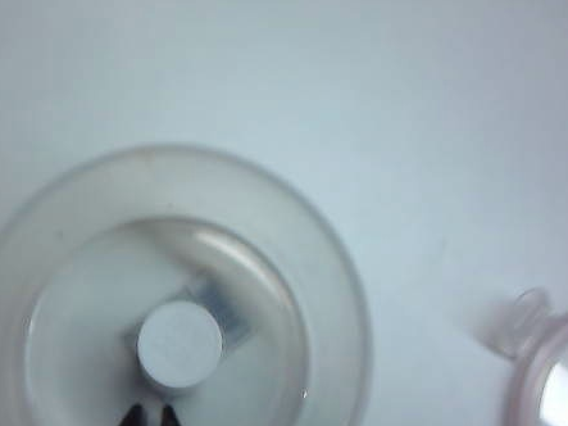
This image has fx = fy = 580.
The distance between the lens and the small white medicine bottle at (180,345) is 22.0 cm.
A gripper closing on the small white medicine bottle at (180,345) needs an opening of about 3.4 cm.
